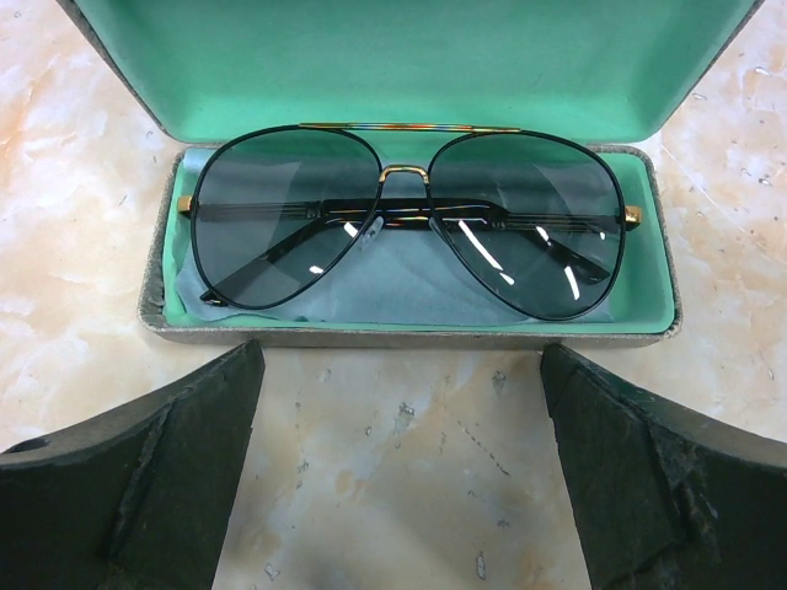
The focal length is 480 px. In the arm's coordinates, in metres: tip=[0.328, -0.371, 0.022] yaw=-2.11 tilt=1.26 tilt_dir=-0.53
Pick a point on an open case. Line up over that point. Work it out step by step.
Open case: pixel (406, 333)
Spot straight below the gripper: (403, 360)
Offset right in the image ≈ 0.001 m
Offset up in the image ≈ 0.005 m
Image right, in the arm's axes = (cos(yaw), sin(yaw)) = (cos(-2.11), sin(-2.11)) = (-0.513, -0.858)
Image up, in the arm's axes = (-sin(yaw), cos(yaw)) = (0.858, -0.513)
Move = offset right · image right + offset up · image up = 0.001 · (-0.513, -0.858) + 0.005 · (0.858, -0.513) = (0.004, -0.003) m
Goal = tip + move = (0.328, -0.371) + (0.004, -0.003) = (0.332, -0.374) m
Distance to move = √(0.004² + (-0.003)²) = 0.005 m
Lined up before moving (within 0.02 m)? 0.005 < 0.02, so yes
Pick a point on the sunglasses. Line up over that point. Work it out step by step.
Sunglasses: pixel (406, 221)
Spot straight below the gripper: (403, 360)
Offset right in the image ≈ 0.002 m
Offset up in the image ≈ 0.043 m
Image right, in the arm's axes = (cos(yaw), sin(yaw)) = (cos(-2.11), sin(-2.11)) = (-0.513, -0.858)
Image up, in the arm's axes = (-sin(yaw), cos(yaw)) = (0.858, -0.513)
Move = offset right · image right + offset up · image up = 0.002 · (-0.513, -0.858) + 0.043 · (0.858, -0.513) = (0.036, -0.024) m
Goal = tip + move = (0.328, -0.371) + (0.036, -0.024) = (0.364, -0.395) m
Distance to move = √(0.036² + (-0.024)²) = 0.043 m
Lined up before moving (within 0.02 m)? 0.043 ≥ 0.02, so no
